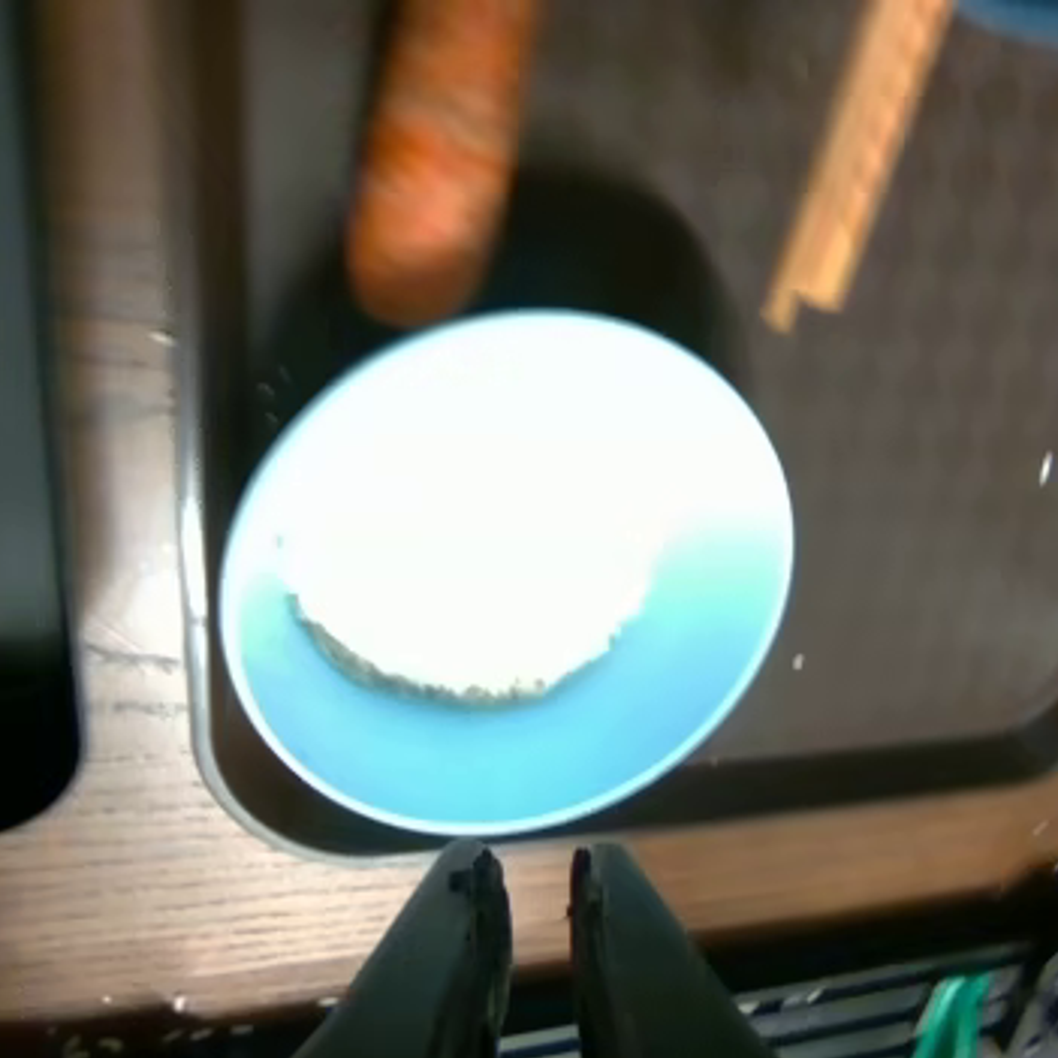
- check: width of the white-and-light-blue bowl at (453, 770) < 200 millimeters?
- yes
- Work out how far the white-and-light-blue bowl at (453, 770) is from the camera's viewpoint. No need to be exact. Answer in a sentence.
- Its depth is about 234 millimeters.
